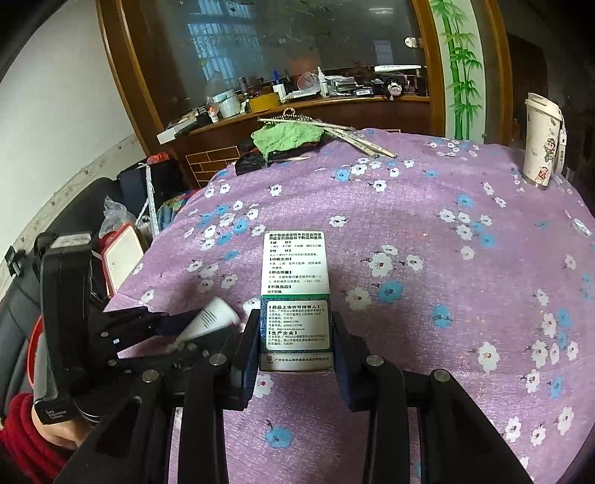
- pixel (429,308) z-depth: 6.6 inches
- depth gap pixel (201,257) vs pixel (395,437): 9.7 inches
- pixel (429,308) to pixel (395,437) straight line: 6.2 inches
- distance camera to pixel (263,85): 27.3 inches
- pixel (263,85) / pixel (395,186) distance: 29.3 inches
- which farther pixel (327,335) vs pixel (395,186): pixel (395,186)
